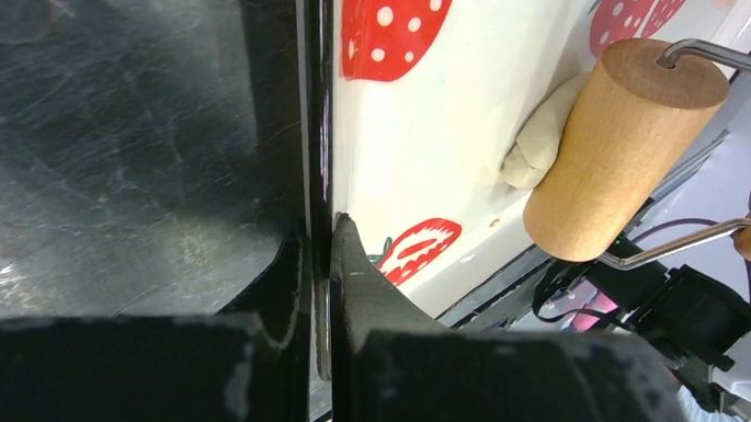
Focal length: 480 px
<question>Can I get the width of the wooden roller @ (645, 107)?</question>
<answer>0.041 meters</answer>
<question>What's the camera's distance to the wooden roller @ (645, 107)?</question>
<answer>0.159 meters</answer>
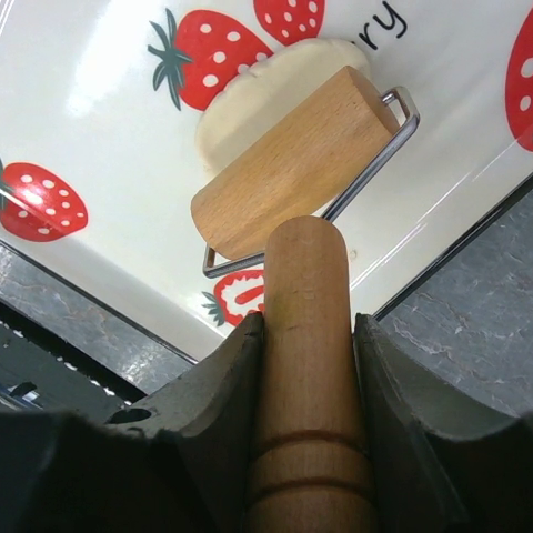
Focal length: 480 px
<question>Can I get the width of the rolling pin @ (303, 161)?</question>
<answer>0.038 meters</answer>
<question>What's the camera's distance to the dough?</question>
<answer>0.225 meters</answer>
